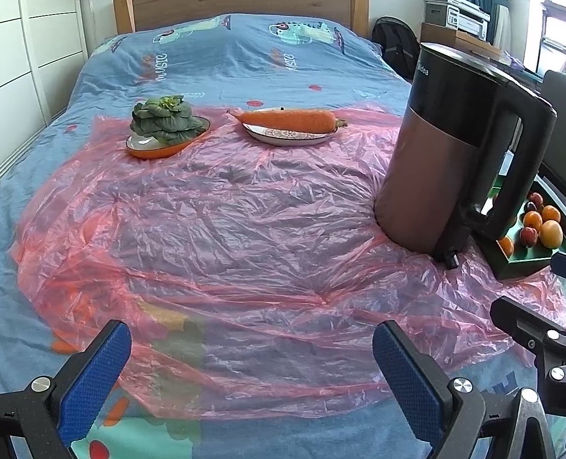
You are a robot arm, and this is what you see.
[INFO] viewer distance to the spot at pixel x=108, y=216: 0.340 meters
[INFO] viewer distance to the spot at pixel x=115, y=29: 1.266 meters
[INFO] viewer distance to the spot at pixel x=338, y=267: 0.302 meters
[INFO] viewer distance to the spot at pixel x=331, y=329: 0.246 meters
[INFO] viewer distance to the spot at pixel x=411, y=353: 0.085 meters
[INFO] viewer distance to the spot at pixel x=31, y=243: 0.276 meters
